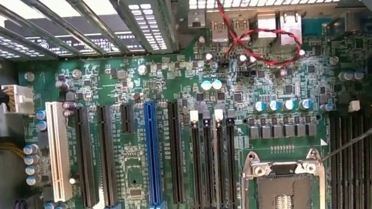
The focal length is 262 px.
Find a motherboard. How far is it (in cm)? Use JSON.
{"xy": [135, 100], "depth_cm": 23.5}
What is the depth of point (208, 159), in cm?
23.6
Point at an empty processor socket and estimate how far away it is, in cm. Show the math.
Pixel: (285, 202)
Edges: (259, 206), (311, 205)
Apparent size = √((311 - 259)² + (206 - 205)²) = 52 px
Actual size ≈ 4.9 cm
Distance from the camera = focal length · actual size / apparent size = 262 · 4.9 / 52 = 24.7 cm
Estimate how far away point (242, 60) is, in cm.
22.1
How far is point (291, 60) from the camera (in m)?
0.227
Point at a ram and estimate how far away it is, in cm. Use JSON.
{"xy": [217, 178], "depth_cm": 23.7}
